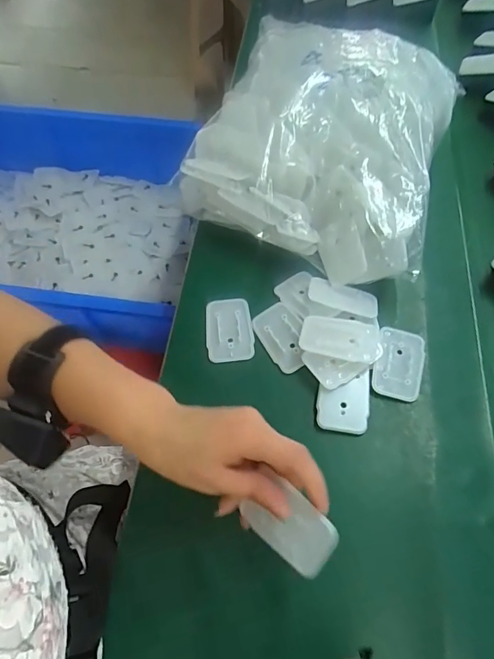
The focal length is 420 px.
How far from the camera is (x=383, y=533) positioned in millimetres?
334

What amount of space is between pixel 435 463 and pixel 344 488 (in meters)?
0.077

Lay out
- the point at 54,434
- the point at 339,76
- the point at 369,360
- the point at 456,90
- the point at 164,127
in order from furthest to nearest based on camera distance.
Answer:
the point at 164,127
the point at 456,90
the point at 339,76
the point at 369,360
the point at 54,434

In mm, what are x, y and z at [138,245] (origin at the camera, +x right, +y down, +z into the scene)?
(-190, -146, 747)

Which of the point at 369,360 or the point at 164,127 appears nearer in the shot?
the point at 369,360

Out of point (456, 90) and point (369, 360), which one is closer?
point (369, 360)

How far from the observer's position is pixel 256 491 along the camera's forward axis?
0.275m

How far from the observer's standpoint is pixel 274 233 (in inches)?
16.97

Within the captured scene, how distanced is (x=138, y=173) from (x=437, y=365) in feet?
2.156

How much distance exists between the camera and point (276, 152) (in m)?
0.417

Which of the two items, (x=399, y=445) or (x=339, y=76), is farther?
(x=339, y=76)

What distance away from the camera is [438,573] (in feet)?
1.032

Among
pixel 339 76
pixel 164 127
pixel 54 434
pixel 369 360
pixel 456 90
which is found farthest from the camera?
pixel 164 127

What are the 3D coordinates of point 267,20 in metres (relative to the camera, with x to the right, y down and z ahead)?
(0.026, -0.392, 0.546)

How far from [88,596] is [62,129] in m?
0.722

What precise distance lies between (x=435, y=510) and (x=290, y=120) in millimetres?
377

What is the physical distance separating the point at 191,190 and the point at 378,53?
0.238m

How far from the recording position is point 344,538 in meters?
0.340

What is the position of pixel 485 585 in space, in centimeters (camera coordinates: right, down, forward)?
(17.6, 18.8, 30.5)

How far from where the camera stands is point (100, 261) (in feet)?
2.296

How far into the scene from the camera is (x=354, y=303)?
0.408 m

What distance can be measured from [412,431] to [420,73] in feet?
1.205

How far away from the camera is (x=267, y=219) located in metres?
0.435
